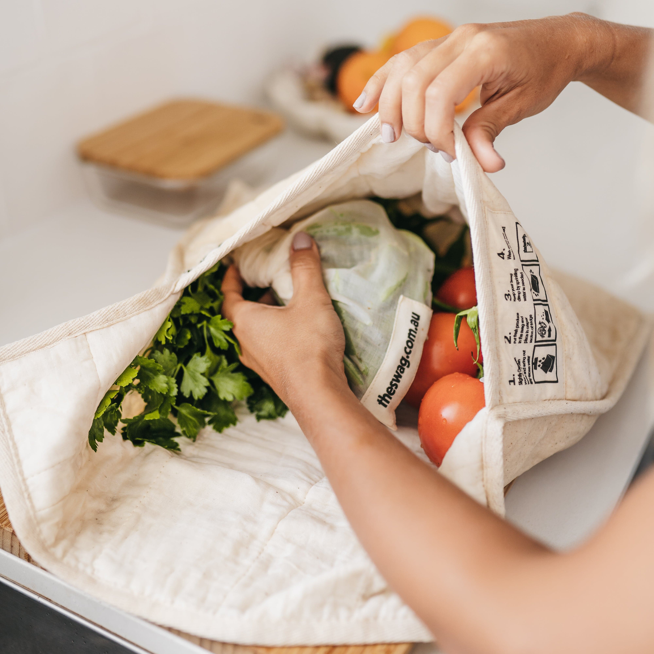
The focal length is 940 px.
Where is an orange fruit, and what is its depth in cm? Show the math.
Position in the image: (357, 75)
Opposite edges: (340, 99), (373, 52)
Size in the image = sqrt((373 - 340)^2 + (99 - 52)^2) = 57 px
Actual size: about 7.3 cm
Distance from the camera = focal length * actual size / size in the image = 940 * 7.3 / 57 = 120.4 cm
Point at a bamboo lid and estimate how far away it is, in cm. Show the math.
Position in the image: (181, 139)
Opposite edges: (79, 154), (283, 125)
Size in the image = sqrt((283 - 79)^2 + (154 - 125)^2) = 206 px
Actual size: about 22.7 cm
Distance from the camera = focal length * actual size / size in the image = 940 * 22.7 / 206 = 103.6 cm
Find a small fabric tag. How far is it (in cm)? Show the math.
Position in the image: (399, 360)
Opposite edges: (378, 419), (418, 303)
Size in the image = sqrt((418 - 378)^2 + (419 - 303)^2) = 123 px
Actual size: about 8.8 cm
Distance from the camera = focal length * actual size / size in the image = 940 * 8.8 / 123 = 67.3 cm
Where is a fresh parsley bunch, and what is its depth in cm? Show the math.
Position in the image: (186, 375)
Opposite edges: (96, 449), (261, 290)
Size in the image = sqrt((261 - 96)^2 + (449 - 290)^2) = 229 px
Actual size: about 16.8 cm
Distance from the camera = focal length * actual size / size in the image = 940 * 16.8 / 229 = 69.0 cm
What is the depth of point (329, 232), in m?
0.716
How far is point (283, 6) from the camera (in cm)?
132.2
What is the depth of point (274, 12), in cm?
130.6
